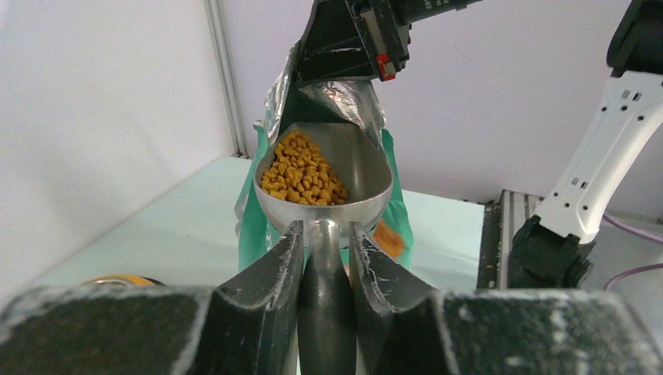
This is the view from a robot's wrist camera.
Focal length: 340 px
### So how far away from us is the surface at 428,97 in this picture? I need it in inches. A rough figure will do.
29 in

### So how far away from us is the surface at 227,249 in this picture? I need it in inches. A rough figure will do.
25 in

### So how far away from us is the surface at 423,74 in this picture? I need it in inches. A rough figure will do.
28 in

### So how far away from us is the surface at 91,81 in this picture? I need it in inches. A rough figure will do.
24 in

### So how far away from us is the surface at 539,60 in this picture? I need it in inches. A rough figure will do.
24 in

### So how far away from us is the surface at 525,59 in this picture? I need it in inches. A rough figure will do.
25 in

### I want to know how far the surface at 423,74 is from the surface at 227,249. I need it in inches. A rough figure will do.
21 in

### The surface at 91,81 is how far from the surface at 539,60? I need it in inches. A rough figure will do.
33 in

